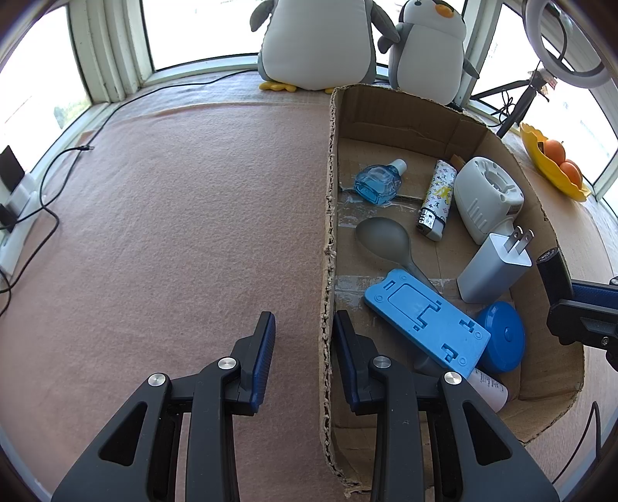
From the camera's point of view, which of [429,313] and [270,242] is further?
[270,242]

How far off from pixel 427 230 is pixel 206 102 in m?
0.324

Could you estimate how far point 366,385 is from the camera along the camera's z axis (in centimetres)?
7.0

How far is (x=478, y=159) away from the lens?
0.140m

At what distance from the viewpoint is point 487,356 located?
0.103m

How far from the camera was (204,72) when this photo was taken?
0.331 m

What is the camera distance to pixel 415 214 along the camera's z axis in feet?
0.565

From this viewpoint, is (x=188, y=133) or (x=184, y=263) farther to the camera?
(x=188, y=133)

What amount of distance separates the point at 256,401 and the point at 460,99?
0.552 metres

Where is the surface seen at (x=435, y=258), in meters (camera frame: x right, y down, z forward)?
(0.094, 0.000, 0.154)

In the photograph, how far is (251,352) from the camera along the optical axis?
3.37 inches

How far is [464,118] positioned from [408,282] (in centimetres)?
18.5

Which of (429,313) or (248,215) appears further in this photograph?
(248,215)

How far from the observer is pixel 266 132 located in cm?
22.1

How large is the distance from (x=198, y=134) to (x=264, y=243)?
16.9 centimetres

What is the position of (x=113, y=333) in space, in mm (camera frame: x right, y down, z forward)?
(-131, 51, 117)

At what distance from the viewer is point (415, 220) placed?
0.555 ft

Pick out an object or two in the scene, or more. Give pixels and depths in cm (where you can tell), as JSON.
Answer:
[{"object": "yellow fruit bowl", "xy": [552, 174]}, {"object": "cardboard box", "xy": [331, 194]}, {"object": "cylinder", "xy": [554, 270]}, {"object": "blue phone stand", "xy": [425, 321], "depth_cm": 11.3}, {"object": "white tube", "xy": [489, 390], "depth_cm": 8.7}]
